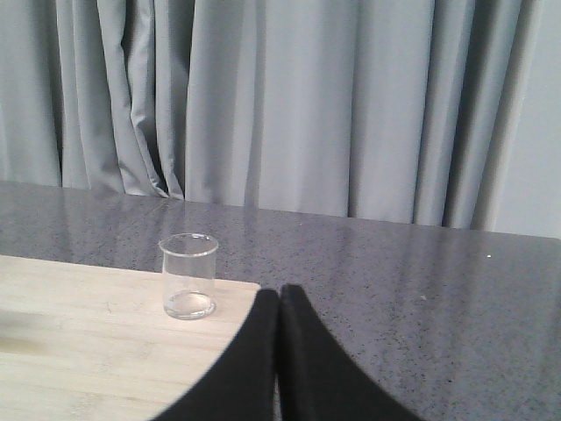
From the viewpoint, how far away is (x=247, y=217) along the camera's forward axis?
70.7 cm

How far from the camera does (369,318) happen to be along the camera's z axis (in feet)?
1.398

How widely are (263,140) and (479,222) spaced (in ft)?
1.317

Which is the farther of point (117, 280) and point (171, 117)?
point (171, 117)

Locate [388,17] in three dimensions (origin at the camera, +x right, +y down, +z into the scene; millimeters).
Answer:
(165, -289, 679)

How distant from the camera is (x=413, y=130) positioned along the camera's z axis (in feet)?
2.297

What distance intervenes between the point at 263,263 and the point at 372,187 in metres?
0.298

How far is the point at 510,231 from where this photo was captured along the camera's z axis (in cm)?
72.6

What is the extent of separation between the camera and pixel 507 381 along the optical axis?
0.348 metres

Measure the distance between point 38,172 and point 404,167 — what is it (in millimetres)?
656

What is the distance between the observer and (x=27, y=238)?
0.555 m

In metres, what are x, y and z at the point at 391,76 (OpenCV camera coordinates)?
(0.174, -0.201, 0.696)

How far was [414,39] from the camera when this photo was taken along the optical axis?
0.666 m

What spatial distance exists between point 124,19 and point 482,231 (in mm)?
682

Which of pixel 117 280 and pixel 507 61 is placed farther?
pixel 507 61

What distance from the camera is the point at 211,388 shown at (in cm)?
7.0

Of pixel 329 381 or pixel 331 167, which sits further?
pixel 331 167
